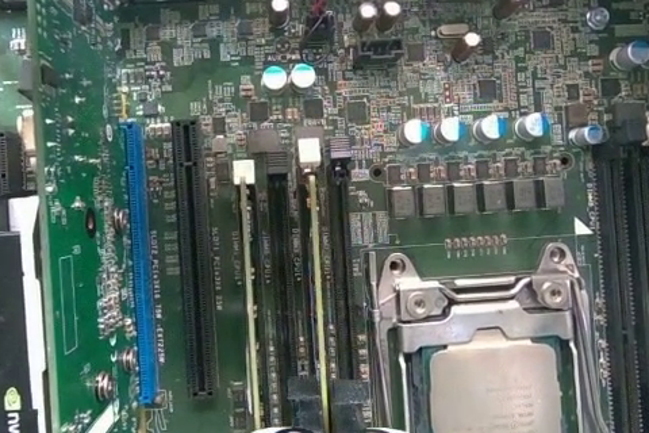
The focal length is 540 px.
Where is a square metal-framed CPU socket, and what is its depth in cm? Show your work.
Position in the image: (495, 394)
Endpoints: (382, 374), (594, 361)
Span in pixels = √((594 - 382)² + (374 - 361)²) = 212 px
Real span ≈ 7.3 cm
Depth = focal length · real span / span in pixels = 540 · 7.3 / 212 = 18.6 cm
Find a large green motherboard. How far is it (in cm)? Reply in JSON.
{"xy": [77, 269], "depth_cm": 12.4}
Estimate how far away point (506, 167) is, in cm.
18.4
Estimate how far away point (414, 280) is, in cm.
18.1
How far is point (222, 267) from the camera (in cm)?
18.0
